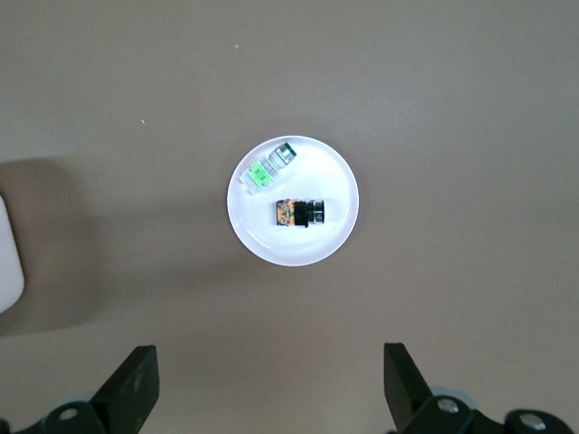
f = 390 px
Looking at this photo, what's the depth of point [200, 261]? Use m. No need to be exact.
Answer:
around 0.57 m
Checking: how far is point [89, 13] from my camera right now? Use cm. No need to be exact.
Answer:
around 52 cm
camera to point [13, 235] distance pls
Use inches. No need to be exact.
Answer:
around 22 in
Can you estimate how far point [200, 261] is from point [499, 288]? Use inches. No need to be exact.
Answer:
around 18 in
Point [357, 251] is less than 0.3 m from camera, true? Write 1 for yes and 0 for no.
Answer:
0
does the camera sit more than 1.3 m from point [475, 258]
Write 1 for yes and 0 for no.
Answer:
0
